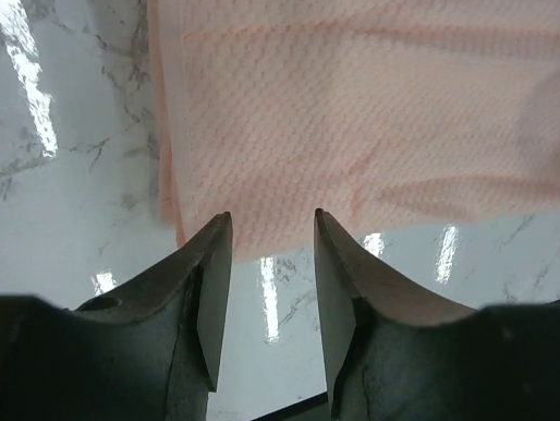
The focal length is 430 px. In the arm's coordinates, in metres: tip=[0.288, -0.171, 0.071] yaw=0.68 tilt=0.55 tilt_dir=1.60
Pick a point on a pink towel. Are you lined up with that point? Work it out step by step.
Pink towel: at (381, 92)
Where the gripper would land: (240, 176)
Error right in the picture ≈ 0.067 m
Error up in the picture ≈ 0.029 m
Picture right, in the arm's axes = (cos(yaw), sin(yaw)) = (cos(0.68), sin(0.68)) = (0.778, 0.629)
Picture up, in the arm's axes = (-sin(yaw), cos(yaw)) = (-0.629, 0.778)
Move = error right · picture right + error up · picture up = 0.067 · (0.778, 0.629) + 0.029 · (-0.629, 0.778) = (0.034, 0.065) m
New position = tip + move = (0.288, -0.171) + (0.034, 0.065) = (0.322, -0.106) m
Length of the move = √(0.034² + 0.065²) = 0.073 m
Lined up (within 0.02 m)? 0.073 ≥ 0.02, so no
